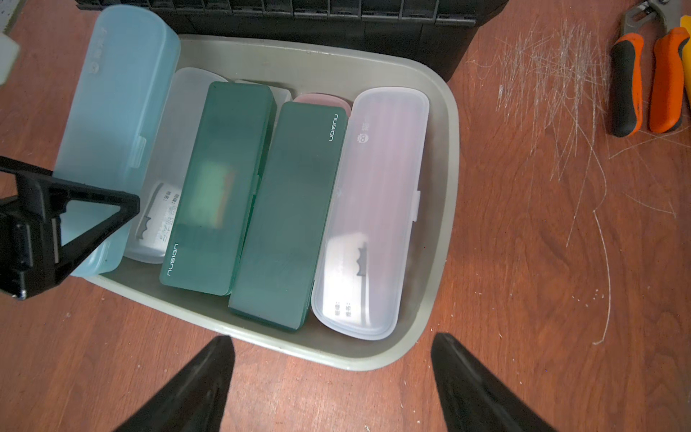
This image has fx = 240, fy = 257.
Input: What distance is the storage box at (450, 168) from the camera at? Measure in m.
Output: 0.200 metres.
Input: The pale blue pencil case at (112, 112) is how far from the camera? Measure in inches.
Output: 7.8 inches.
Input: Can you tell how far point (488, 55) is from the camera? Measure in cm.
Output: 28.9 centimetres.
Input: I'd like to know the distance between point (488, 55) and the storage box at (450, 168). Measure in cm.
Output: 18.9 centimetres.
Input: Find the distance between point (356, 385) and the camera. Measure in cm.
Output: 23.3 centimetres.
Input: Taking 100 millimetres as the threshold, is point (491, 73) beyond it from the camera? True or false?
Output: True.
